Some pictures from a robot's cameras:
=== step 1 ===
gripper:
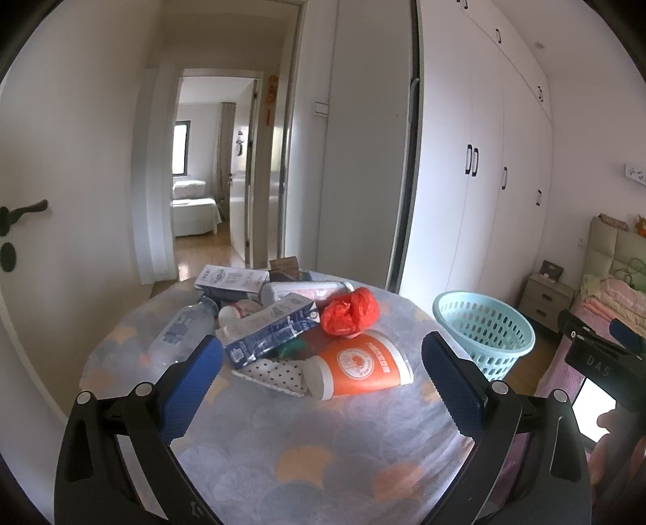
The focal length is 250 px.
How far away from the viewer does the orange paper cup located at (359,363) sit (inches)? 10.3 inches
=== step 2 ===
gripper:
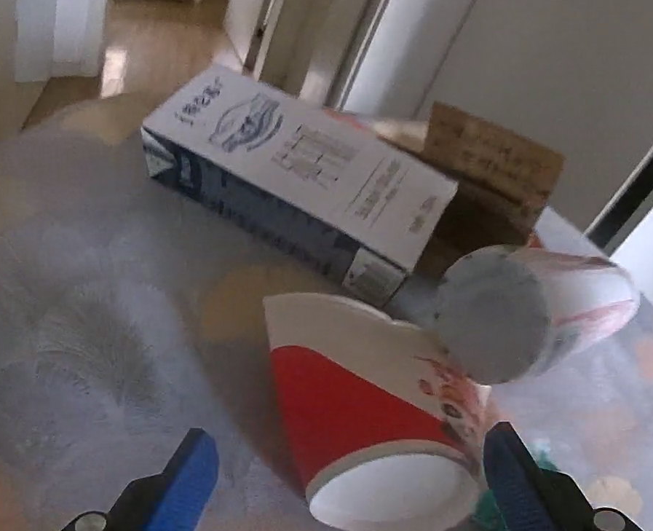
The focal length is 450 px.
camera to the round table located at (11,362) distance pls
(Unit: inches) 4.8 inches
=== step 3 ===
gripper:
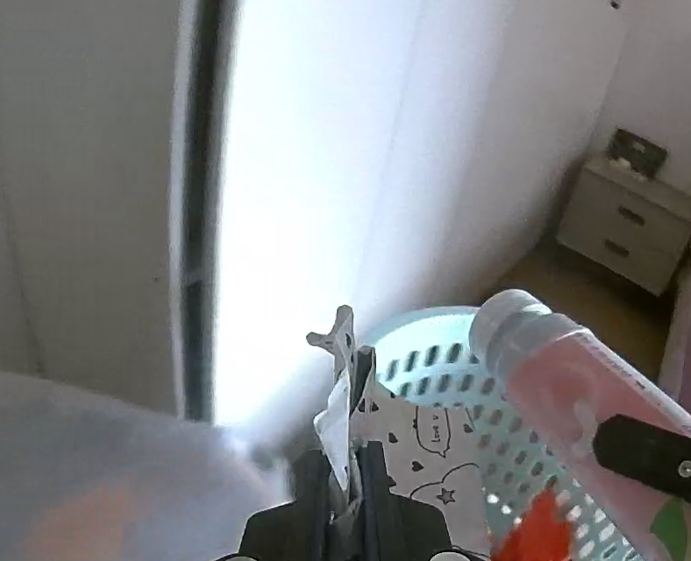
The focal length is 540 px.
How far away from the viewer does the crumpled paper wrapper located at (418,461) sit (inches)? 5.9 inches
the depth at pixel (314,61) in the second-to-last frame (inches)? 43.2 inches
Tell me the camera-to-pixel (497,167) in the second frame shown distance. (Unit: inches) 7.5 inches
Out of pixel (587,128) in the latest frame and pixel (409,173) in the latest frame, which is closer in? pixel (409,173) in the latest frame
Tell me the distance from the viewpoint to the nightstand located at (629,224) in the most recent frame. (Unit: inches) 73.3 inches
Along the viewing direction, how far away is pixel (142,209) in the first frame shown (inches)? 72.1 inches
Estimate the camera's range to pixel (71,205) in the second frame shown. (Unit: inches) 6.9 inches
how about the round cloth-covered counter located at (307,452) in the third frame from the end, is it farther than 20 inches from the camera no
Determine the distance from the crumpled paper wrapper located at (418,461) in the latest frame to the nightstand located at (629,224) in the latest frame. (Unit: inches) 80.0 inches
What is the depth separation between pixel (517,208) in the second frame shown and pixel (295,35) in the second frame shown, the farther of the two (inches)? 69.3 inches
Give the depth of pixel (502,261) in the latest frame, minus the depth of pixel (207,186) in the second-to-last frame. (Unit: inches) 61.5 inches
